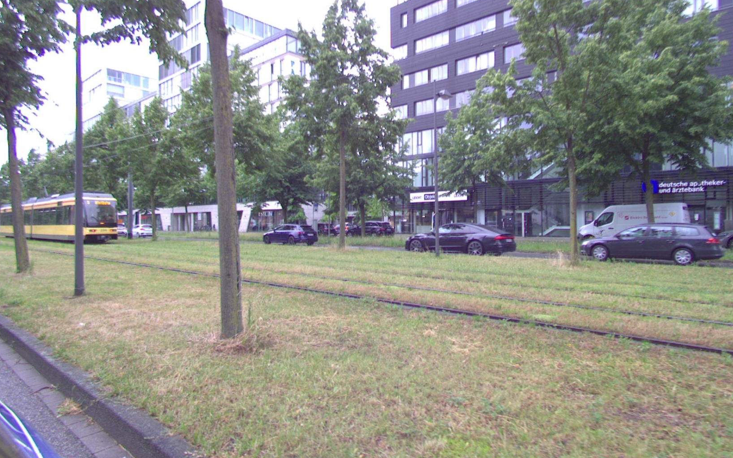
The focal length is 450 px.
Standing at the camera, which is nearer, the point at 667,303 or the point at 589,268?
the point at 667,303

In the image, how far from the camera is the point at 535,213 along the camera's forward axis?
39909mm

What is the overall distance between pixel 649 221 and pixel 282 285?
2151cm

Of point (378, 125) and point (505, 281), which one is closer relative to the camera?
point (505, 281)

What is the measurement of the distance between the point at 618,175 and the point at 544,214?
18.4m

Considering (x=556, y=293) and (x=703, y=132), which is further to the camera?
(x=703, y=132)

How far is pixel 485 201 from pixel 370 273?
32.8 metres

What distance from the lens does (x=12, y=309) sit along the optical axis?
701cm

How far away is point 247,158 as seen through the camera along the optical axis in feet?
84.3

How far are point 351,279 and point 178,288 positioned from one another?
3.77 metres

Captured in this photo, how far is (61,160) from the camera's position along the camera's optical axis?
45.9 meters

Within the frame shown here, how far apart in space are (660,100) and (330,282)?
990 centimetres

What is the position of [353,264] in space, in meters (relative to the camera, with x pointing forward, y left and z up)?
(14.54, 0.40, -1.12)

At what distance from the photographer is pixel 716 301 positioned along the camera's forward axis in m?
7.18

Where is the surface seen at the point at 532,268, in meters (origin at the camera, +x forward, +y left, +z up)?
(13.14, -4.95, -1.14)

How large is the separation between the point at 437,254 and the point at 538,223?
29.1 metres

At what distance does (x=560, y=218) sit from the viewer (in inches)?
1593

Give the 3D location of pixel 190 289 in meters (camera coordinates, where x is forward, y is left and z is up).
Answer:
(9.62, 3.72, -1.23)

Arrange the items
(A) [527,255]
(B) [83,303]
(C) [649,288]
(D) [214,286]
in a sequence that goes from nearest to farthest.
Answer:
(B) [83,303] → (C) [649,288] → (D) [214,286] → (A) [527,255]

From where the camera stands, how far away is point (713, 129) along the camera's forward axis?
1876cm

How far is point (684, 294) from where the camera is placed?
7.73 meters

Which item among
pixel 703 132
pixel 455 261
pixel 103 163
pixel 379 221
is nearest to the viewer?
pixel 455 261

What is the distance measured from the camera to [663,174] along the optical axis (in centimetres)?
3231
